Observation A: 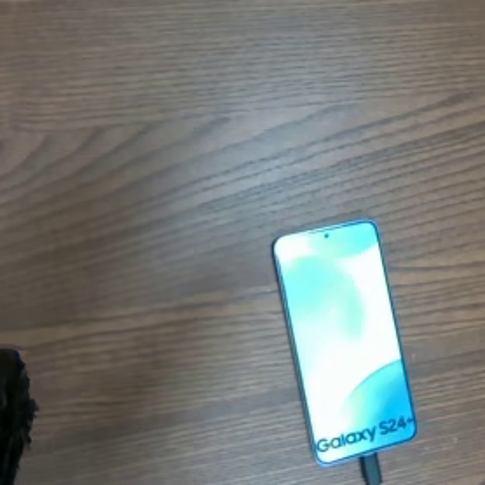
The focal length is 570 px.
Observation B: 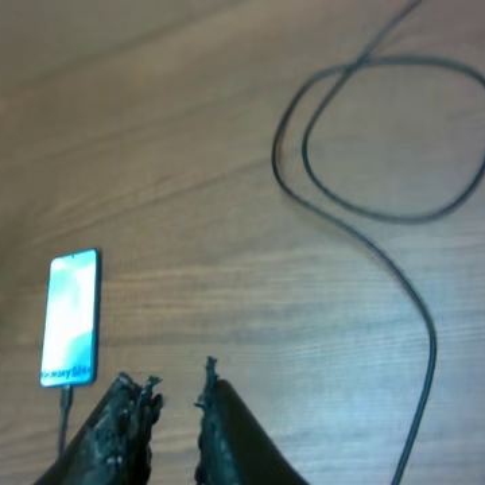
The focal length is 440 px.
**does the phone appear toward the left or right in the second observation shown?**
left

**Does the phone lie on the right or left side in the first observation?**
right

